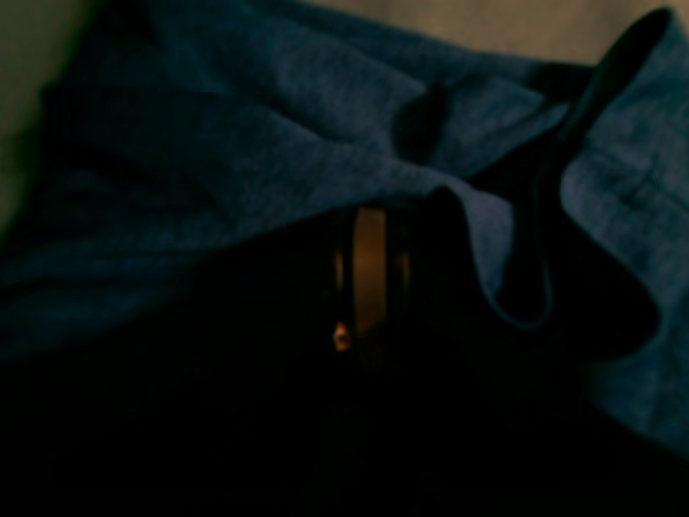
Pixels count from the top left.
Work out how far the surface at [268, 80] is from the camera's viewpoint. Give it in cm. Around 11.2 cm.
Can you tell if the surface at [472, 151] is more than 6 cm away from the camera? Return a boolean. True
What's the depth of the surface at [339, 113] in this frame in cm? Around 11.3 cm.
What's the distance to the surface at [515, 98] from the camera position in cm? Around 10.7 cm.
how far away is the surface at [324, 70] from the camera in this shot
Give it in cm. Around 11.3 cm.
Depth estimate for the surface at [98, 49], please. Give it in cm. Around 12.1 cm.
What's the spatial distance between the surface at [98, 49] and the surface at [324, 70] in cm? Around 6.7 cm.
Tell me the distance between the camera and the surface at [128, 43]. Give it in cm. Around 11.9 cm.
